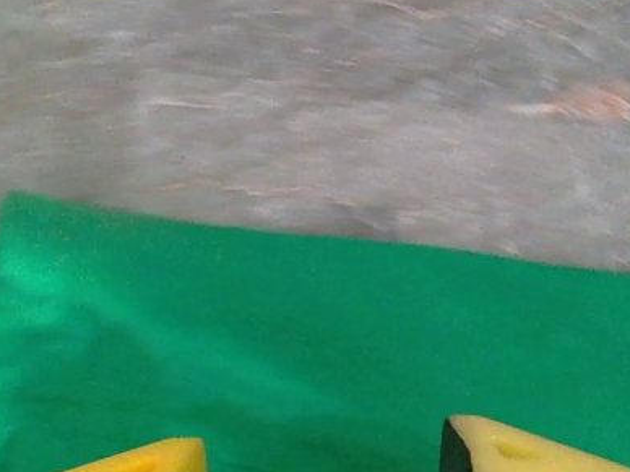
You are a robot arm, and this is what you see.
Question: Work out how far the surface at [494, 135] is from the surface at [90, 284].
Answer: 0.111 m

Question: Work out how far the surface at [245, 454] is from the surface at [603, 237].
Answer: 0.108 m

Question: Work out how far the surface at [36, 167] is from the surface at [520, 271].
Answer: 0.132 m

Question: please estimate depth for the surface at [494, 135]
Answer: 0.169 m

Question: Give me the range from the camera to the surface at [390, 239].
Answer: 0.170 m

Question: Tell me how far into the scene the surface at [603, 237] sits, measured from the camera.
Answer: 0.167 m

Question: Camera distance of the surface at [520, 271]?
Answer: 0.165 m

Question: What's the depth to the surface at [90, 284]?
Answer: 0.158 m

